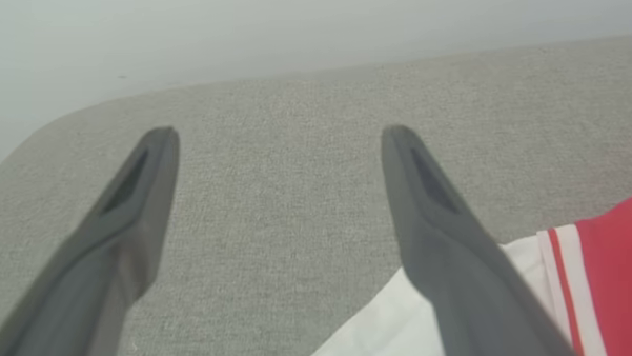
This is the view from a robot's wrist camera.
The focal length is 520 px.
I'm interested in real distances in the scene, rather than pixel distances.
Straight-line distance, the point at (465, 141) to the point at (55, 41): 54.9 cm.
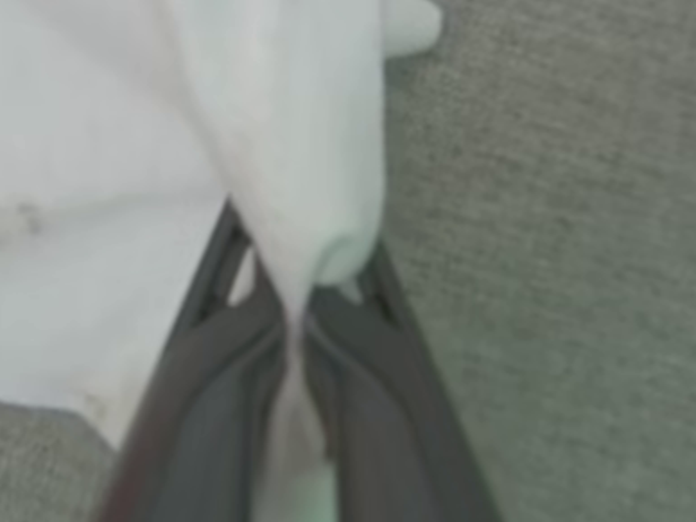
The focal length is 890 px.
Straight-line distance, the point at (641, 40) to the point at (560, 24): 1.2 cm.
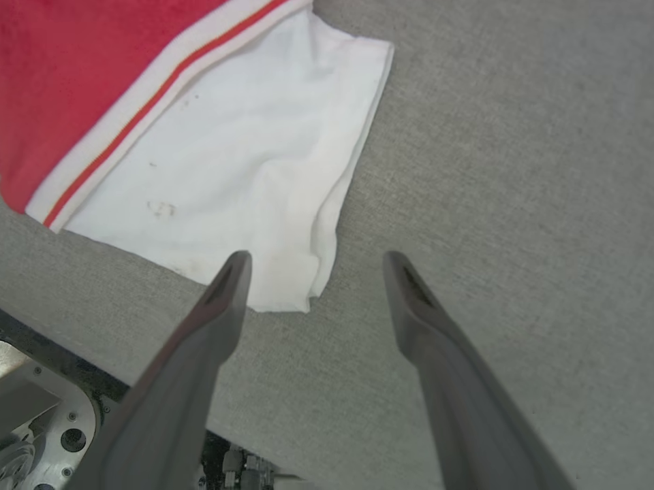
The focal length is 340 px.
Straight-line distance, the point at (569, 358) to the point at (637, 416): 5.2 cm.
